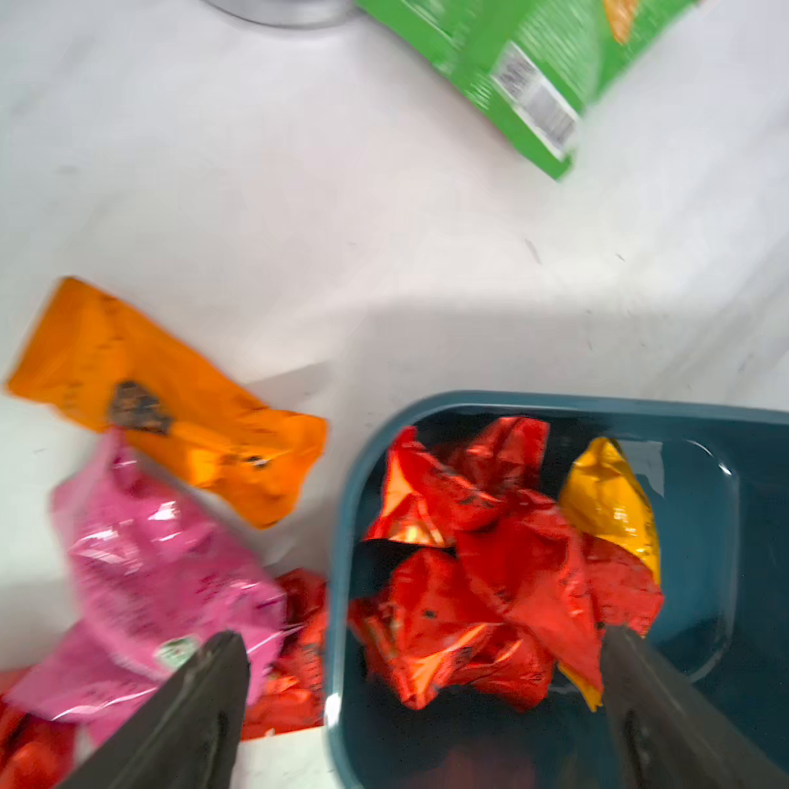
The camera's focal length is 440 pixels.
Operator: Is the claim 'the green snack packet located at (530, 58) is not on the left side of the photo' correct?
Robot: Yes.
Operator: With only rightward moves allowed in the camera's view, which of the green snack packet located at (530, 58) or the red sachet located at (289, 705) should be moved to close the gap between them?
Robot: The red sachet.
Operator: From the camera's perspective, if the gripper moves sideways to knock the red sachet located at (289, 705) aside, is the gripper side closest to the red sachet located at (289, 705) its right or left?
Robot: Left.
